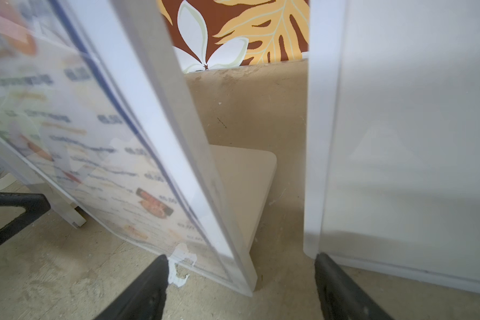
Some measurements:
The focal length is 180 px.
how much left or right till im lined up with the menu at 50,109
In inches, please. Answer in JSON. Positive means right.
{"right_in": -3}

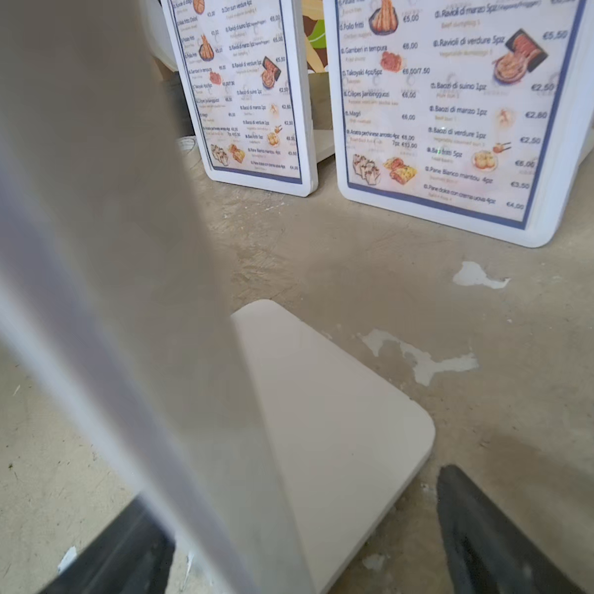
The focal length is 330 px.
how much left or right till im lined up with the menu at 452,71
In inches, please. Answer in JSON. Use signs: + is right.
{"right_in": 3}

